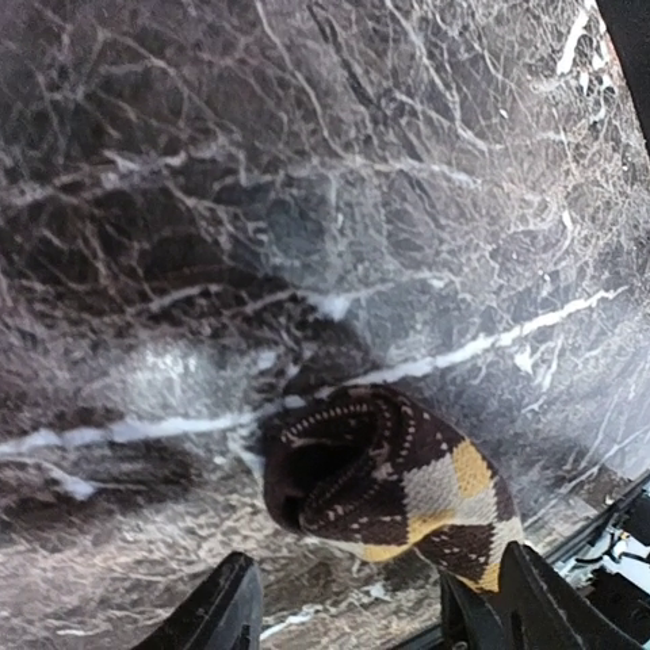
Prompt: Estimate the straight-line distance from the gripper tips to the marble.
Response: ~3.2 inches

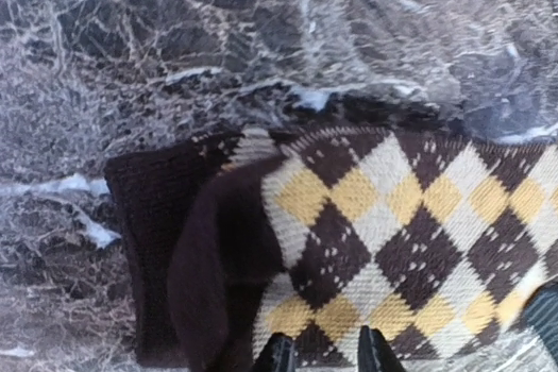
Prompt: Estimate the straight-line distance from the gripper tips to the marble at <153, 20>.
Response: ~3.8 inches

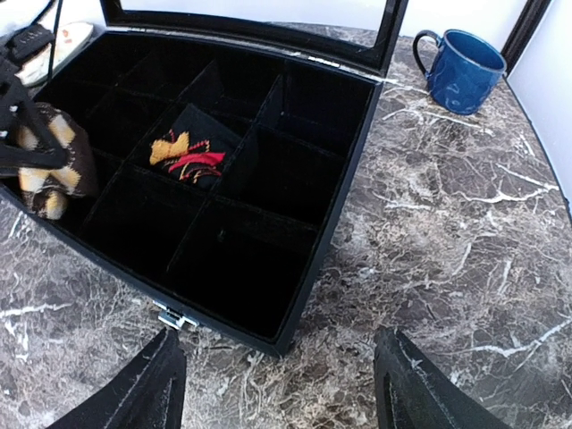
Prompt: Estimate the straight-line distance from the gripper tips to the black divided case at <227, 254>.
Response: ~6.3 inches

